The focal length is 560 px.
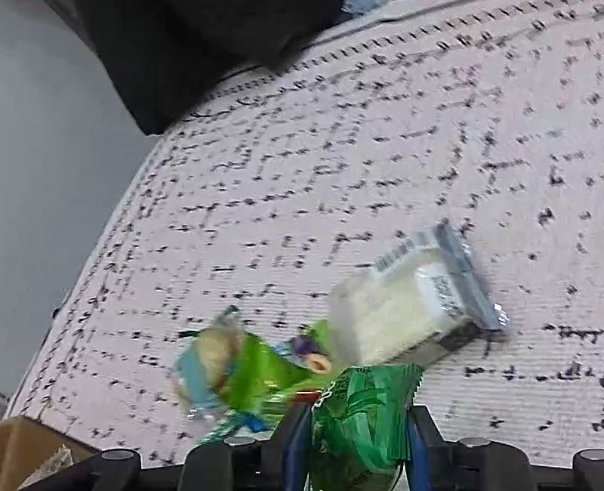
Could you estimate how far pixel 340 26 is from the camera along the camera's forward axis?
0.49m

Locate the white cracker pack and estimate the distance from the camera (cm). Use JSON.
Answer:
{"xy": [408, 305], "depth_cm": 22.4}

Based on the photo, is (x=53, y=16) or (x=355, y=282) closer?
(x=355, y=282)

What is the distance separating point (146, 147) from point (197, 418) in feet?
4.58

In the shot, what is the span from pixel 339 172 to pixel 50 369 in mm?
316

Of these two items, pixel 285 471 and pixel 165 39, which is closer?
pixel 285 471

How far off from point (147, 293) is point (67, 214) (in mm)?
1114

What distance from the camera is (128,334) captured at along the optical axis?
16.15 inches

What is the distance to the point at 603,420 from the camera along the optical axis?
0.538 ft

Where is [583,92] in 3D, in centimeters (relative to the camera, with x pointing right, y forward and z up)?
(14.6, 26.3, 8.3)

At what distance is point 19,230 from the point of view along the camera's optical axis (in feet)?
4.31

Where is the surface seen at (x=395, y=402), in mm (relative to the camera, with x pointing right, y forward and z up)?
(22, 131, -38)

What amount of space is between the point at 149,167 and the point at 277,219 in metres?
0.25

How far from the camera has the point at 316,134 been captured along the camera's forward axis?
399 mm

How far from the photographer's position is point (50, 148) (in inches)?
54.13

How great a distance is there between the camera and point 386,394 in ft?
0.44

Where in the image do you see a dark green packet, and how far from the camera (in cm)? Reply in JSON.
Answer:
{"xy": [355, 449], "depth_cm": 12.4}

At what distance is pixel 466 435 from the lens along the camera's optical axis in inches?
7.72

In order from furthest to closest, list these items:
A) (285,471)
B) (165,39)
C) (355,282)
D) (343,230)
(165,39) → (343,230) → (355,282) → (285,471)

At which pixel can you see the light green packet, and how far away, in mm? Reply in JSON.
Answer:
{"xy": [261, 373], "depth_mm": 231}
